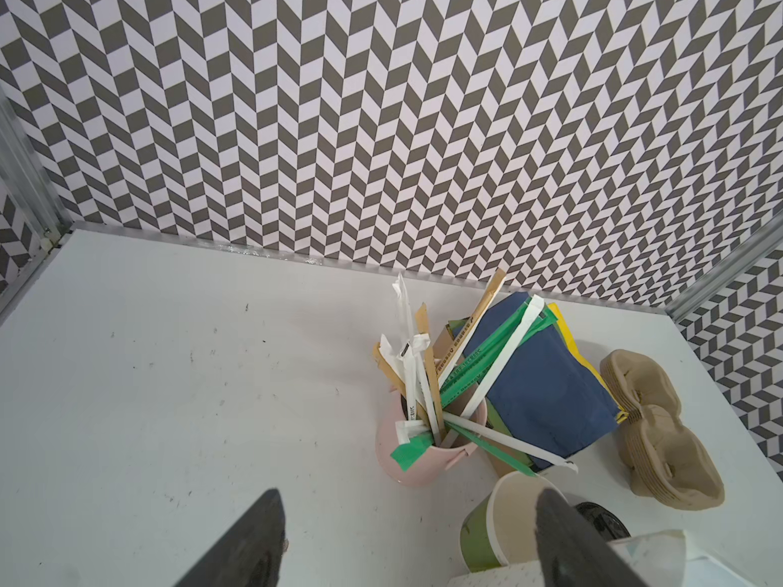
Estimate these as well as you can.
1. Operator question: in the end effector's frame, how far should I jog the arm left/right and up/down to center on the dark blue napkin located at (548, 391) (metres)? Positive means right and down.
0.194, 0.196
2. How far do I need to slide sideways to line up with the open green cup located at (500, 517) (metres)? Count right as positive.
0.101
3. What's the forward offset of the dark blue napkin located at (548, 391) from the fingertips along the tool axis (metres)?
0.278
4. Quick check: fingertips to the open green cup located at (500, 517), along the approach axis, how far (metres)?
0.145
